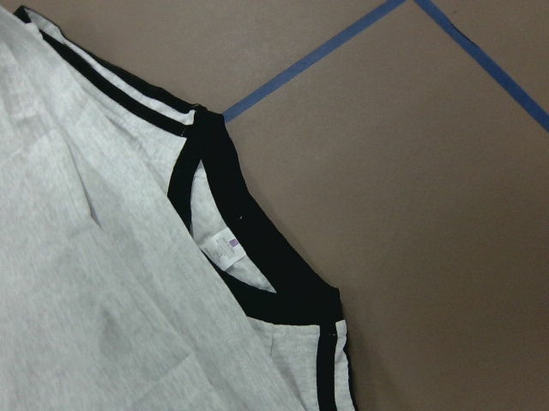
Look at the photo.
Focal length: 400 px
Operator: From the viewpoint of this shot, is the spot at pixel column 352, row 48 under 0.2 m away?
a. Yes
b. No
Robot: b.
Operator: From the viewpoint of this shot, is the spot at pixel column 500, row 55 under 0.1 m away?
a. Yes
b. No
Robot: b.
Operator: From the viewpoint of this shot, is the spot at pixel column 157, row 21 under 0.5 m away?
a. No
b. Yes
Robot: b.
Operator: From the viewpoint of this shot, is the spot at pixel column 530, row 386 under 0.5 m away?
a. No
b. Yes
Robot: b.
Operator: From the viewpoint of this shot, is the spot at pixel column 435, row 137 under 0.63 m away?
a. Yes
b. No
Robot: a.
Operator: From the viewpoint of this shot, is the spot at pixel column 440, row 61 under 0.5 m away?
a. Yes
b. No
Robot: a.
